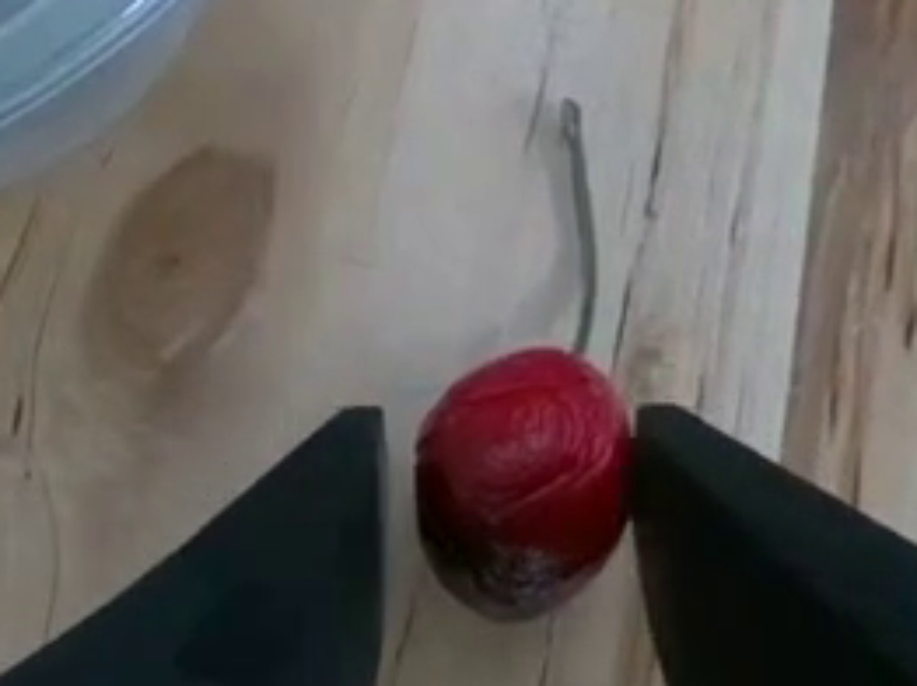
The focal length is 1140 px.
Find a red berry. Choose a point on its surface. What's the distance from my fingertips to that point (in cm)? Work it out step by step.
Where the fingertips would meet: at (527, 457), depth ≈ 10.9 cm
Red berry: at (523, 432), depth ≈ 9.8 cm
Ahead = object depth - fingertip depth = 9.8 - 10.9 = -1.1 cm
Right of the fingertips ≈ -0.1 cm
Down from the fingertips ≈ -0.4 cm
Total distance = sqrt(ahead^2 + right^2 + down^2) = sqrt((-1.1)^2 + (-0.1)^2 + (-0.4)^2) = 1.2 cm
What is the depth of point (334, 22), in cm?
13.1
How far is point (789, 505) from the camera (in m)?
0.082
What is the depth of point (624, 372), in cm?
11.8
